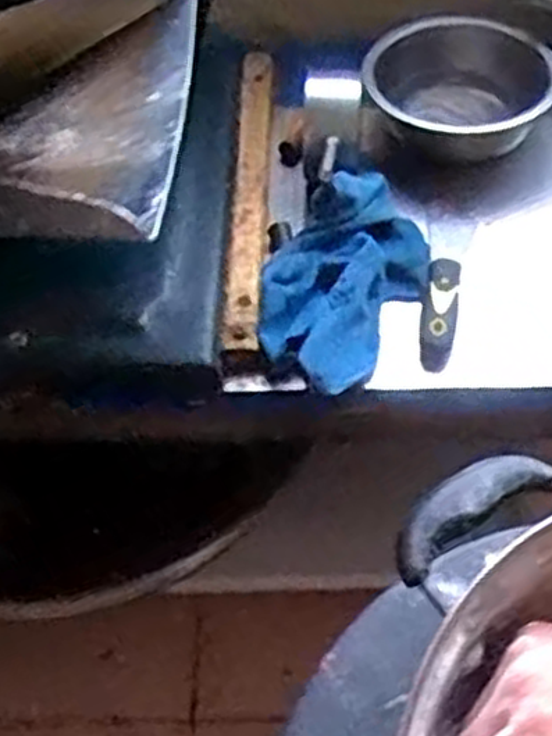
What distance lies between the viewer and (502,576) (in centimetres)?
38.8

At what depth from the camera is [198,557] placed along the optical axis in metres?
0.98

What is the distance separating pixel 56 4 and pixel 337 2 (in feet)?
2.23

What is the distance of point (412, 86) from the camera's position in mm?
988

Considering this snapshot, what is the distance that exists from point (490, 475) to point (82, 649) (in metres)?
0.88

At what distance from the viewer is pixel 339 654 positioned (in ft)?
1.47

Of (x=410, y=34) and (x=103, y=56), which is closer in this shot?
(x=103, y=56)

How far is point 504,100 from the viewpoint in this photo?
982mm

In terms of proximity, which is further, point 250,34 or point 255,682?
point 255,682

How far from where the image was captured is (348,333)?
78.3cm

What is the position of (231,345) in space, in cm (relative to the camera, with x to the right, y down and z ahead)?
(-3.4, -1.9, 79.3)

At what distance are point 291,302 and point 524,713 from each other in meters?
0.48

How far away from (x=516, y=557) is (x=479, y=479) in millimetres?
40

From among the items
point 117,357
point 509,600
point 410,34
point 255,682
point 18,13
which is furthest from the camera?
point 255,682

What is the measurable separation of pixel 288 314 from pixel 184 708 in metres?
0.57

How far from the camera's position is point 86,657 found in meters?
1.19

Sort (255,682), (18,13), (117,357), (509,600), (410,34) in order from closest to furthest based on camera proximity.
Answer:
(509,600) → (18,13) → (117,357) → (410,34) → (255,682)

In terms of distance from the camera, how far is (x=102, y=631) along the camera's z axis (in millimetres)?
1204

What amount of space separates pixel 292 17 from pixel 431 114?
19.2 cm

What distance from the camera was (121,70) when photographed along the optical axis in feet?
1.45

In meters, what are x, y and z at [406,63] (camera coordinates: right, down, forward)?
(0.132, -0.308, 0.987)

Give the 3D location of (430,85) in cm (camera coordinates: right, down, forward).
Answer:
(15.5, -28.5, 98.5)

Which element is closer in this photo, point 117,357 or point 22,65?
point 22,65
